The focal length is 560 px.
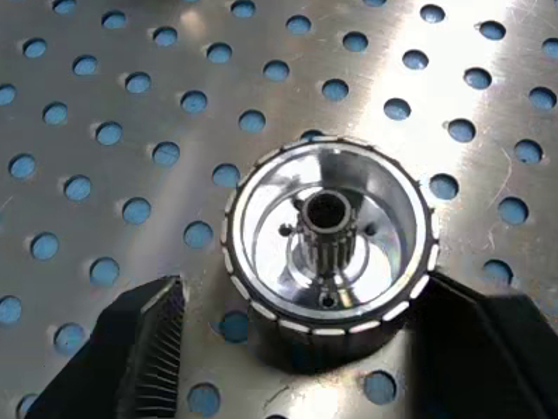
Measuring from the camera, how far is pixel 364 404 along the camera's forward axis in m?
0.104

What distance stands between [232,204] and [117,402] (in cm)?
4.3

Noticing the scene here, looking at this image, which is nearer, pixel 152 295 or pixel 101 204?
pixel 152 295

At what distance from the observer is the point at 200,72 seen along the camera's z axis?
0.138 metres

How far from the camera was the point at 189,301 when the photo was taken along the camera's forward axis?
0.374ft

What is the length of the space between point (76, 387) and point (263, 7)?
110 millimetres

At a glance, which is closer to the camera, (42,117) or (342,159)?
(342,159)

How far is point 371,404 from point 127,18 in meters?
0.112

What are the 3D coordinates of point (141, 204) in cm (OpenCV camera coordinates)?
(-3.1, -0.1, 12.4)

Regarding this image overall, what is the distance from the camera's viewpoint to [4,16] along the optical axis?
0.147 meters

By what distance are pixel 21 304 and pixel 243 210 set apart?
0.179ft

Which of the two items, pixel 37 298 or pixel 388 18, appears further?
pixel 388 18

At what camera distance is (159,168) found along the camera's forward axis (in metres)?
0.127

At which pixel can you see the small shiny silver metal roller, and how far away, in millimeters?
[329,242], 88 millimeters

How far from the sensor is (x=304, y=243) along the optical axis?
0.094m

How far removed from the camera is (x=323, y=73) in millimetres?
137

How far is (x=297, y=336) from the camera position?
0.302 ft

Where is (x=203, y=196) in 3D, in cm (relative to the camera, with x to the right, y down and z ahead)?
(-1.7, -0.3, 12.4)
